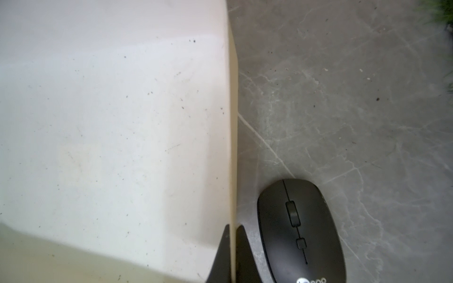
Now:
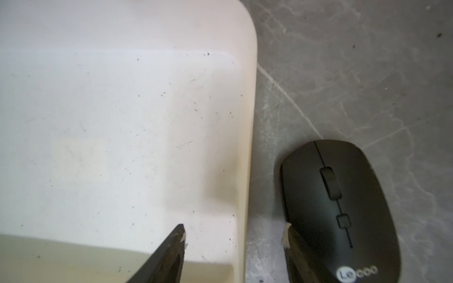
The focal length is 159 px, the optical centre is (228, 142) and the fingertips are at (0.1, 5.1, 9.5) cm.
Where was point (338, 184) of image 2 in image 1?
[298, 215]
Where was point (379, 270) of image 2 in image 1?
[327, 281]
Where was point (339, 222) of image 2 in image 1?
[297, 244]
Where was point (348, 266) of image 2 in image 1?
[304, 278]
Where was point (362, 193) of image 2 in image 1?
[316, 222]
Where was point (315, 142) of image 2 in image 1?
[284, 180]
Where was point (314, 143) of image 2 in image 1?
[282, 182]
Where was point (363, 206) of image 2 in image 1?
[316, 232]
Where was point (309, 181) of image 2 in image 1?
[277, 211]
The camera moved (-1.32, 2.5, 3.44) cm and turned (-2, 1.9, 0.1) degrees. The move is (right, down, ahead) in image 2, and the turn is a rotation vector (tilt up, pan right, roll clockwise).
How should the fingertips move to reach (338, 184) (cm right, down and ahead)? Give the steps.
Match in image 1: (298, 215)
Lens distortion: small
Corrected for the turn = (298, 215) rotated by (2, -1.9, -0.1) degrees = (291, 207)
Parallax in x = 291 - 338 = -47 px
Pixels from centre = 291 - 228 = 63 px
Depth = (focal length · move right - pixels from centre · move ahead) / parallax = (159 · (-1.32) - 63 · 3.44) / (-47) = (-209.88 - 216.72) / (-47) = -426.6 / (-47) = 9.1 cm
Right of the camera = (x - centre x) · depth / focal length = (338 - 228) · 9.1 / 159 = 6.3 cm
Down from the camera = (y - centre y) · depth / focal length = (184 - 142) · 9.1 / 159 = 2.4 cm
Offset = (right, down, depth) - fingertips = (6.3, 2.4, 9.1) - (0.1, 5.1, 9.5) = (6.2, -2.7, -0.4) cm
Between the fingers? no
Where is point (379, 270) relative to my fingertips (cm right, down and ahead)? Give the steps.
Match in image 1: (327, 281)
Lens distortion: small
Corrected for the turn = (327, 281) rotated by (2, -1.9, -0.1) degrees = (317, 269)
Parallax in x = 317 - 379 = -62 px
Pixels from centre = 317 - 228 = 89 px
Depth = (focal length · move right - pixels from centre · move ahead) / parallax = (159 · (-1.32) - 89 · 3.44) / (-62) = (-209.88 - 306.16) / (-62) = -516.04 / (-62) = 8.3 cm
Right of the camera ≈ 7.9 cm
Down from the camera ≈ 6.3 cm
Offset = (right, down, depth) - fingertips = (7.9, 6.3, 8.3) - (0.1, 5.1, 9.5) = (7.8, 1.2, -1.2) cm
Between the fingers? no
